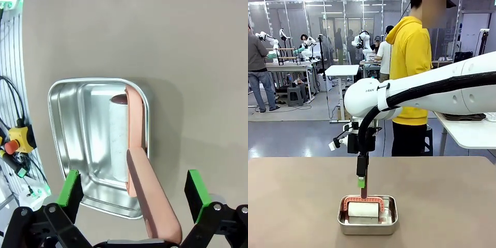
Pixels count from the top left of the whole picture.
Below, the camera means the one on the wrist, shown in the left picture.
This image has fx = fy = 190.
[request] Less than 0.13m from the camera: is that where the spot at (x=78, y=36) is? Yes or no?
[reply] no
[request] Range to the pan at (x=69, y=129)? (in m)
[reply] 0.256m
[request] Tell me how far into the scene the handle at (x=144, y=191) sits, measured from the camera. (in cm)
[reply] 12.6cm
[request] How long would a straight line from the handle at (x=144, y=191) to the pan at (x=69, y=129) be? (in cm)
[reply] 16.3cm
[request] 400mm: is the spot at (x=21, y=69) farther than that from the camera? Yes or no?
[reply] yes
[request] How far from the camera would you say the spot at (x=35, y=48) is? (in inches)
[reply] 10.7in
